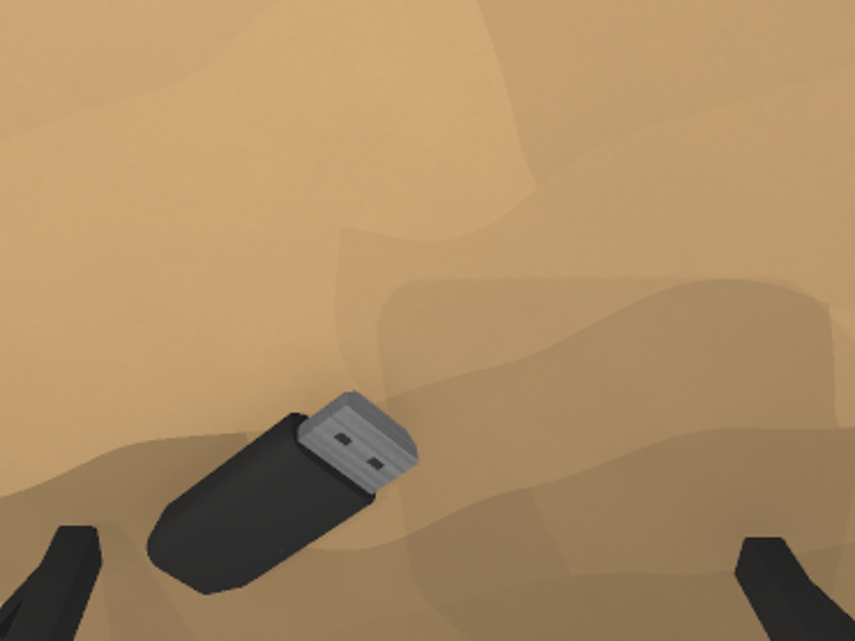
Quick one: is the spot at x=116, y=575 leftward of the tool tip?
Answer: yes
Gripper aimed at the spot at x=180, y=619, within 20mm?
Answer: no
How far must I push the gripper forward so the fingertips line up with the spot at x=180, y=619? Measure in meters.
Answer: 0.008m
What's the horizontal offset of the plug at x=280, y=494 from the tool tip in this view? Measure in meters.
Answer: 0.019m left
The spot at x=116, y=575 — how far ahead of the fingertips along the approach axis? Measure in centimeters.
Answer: 0.6cm
